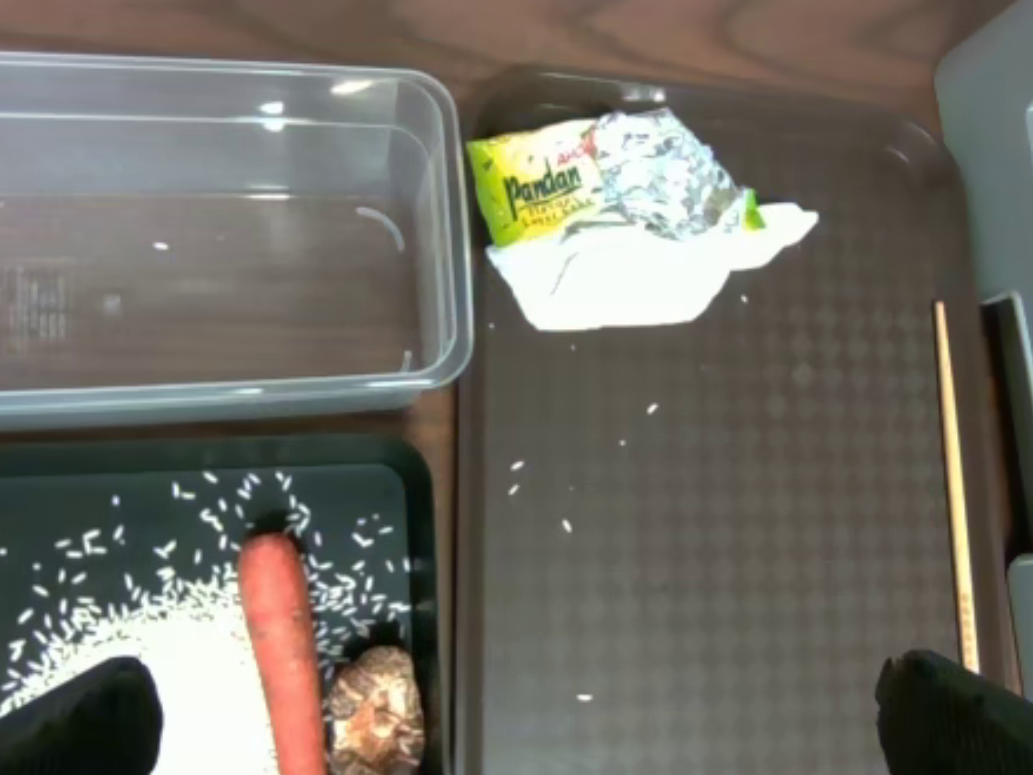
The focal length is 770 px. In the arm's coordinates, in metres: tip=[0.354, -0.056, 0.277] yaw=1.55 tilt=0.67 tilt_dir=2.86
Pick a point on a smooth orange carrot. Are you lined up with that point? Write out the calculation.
Smooth orange carrot: pixel (283, 672)
Where the gripper would land if lowered straight down: (395, 603)
Gap right in the image ≈ -0.047 m
Gap up in the image ≈ -0.029 m
Image right, in the arm's axes = (cos(yaw), sin(yaw)) = (cos(1.55), sin(1.55)) = (0.021, 1.000)
Image up, in the arm's axes = (-sin(yaw), cos(yaw)) = (-1.000, 0.021)
Move = gap right · image right + gap up · image up = -0.047 · (0.021, 1.000) + (-0.029) · (-1.000, 0.021) = (0.028, -0.048) m
New position = tip + move = (0.354, -0.056) + (0.028, -0.048) = (0.382, -0.104) m
Distance to move = √(0.028² + (-0.048)²) = 0.056 m
Lined up (within 0.02 m)? 0.056 ≥ 0.02, so no
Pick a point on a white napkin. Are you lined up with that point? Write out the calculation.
White napkin: pixel (622, 269)
Where the gripper would land if lowered straight down: (395, 603)
Gap right in the image ≈ 0.108 m
Gap up in the image ≈ 0.169 m
Image right, in the arm's axes = (cos(yaw), sin(yaw)) = (cos(1.55), sin(1.55)) = (0.021, 1.000)
Image up, in the arm's axes = (-sin(yaw), cos(yaw)) = (-1.000, 0.021)
Move = gap right · image right + gap up · image up = 0.108 · (0.021, 1.000) + 0.169 · (-1.000, 0.021) = (-0.167, 0.112) m
New position = tip + move = (0.354, -0.056) + (-0.167, 0.112) = (0.187, 0.056) m
Distance to move = √((-0.167)² + 0.112²) = 0.201 m
Lined up (within 0.02 m)? 0.201 ≥ 0.02, so no
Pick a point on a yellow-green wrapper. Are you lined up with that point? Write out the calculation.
Yellow-green wrapper: pixel (535, 180)
Where the gripper would land if lowered straight down: (395, 603)
Gap right in the image ≈ 0.063 m
Gap up in the image ≈ 0.216 m
Image right, in the arm's axes = (cos(yaw), sin(yaw)) = (cos(1.55), sin(1.55)) = (0.021, 1.000)
Image up, in the arm's axes = (-sin(yaw), cos(yaw)) = (-1.000, 0.021)
Move = gap right · image right + gap up · image up = 0.063 · (0.021, 1.000) + 0.216 · (-1.000, 0.021) = (-0.215, 0.068) m
New position = tip + move = (0.354, -0.056) + (-0.215, 0.068) = (0.139, 0.012) m
Distance to move = √((-0.215)² + 0.068²) = 0.225 m
Lined up (within 0.02 m)? 0.225 ≥ 0.02, so no
